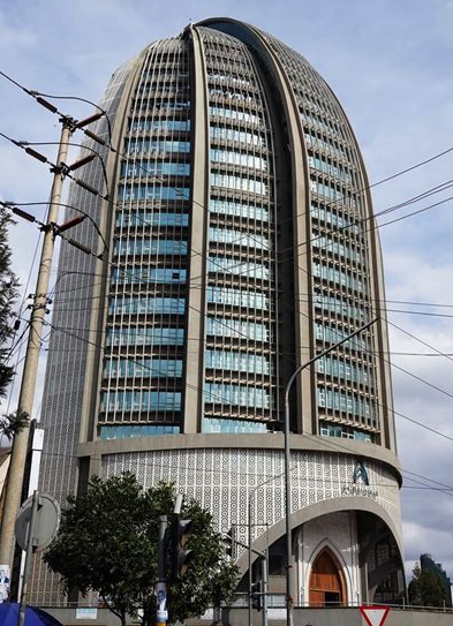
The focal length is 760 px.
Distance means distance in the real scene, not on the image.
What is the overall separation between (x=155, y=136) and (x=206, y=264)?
597 inches

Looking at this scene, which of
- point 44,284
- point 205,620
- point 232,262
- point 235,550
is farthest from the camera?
point 232,262

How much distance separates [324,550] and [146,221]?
3262cm

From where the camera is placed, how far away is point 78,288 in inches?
2726

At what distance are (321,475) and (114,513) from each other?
32.0 meters

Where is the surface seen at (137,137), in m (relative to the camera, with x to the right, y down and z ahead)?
(-8.65, -17.08, 73.89)

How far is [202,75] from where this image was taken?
7572 centimetres

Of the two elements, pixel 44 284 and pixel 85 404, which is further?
pixel 85 404

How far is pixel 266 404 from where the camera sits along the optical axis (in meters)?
66.2

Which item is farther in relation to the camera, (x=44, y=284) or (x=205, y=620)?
(x=205, y=620)

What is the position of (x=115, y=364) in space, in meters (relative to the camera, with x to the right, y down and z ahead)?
(-9.54, 4.46, 65.95)

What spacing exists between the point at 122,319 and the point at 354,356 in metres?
21.5

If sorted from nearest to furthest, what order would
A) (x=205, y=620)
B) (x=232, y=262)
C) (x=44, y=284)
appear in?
1. (x=44, y=284)
2. (x=205, y=620)
3. (x=232, y=262)

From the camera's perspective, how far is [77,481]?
62.7 meters

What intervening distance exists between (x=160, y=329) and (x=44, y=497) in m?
55.1

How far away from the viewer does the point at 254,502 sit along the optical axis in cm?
5986

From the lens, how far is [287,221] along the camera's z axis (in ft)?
240

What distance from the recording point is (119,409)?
6449 cm

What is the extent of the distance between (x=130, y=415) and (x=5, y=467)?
1831cm

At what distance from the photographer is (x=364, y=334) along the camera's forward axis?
2864 inches

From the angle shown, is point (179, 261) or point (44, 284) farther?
point (179, 261)

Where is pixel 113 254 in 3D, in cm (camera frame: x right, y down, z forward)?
(-1025, -534, 6910)

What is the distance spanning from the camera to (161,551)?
1276 centimetres
